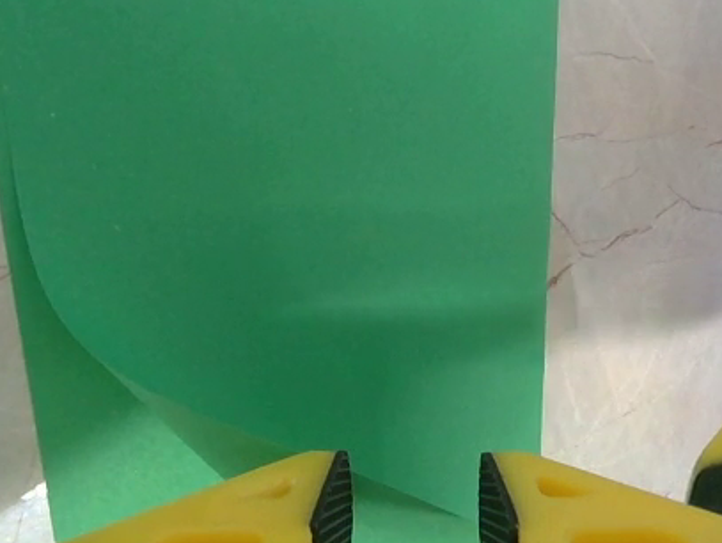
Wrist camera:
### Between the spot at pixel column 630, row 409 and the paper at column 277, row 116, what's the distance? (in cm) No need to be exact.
Just about 12 centimeters.

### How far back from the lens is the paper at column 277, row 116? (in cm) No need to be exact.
Maybe 11 centimeters.

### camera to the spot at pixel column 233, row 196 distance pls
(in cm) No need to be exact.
About 11 centimeters.

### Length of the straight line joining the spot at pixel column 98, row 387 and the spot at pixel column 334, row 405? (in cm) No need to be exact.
It's about 4 centimeters.

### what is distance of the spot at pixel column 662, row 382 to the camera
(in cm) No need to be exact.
18 centimeters, roughly.

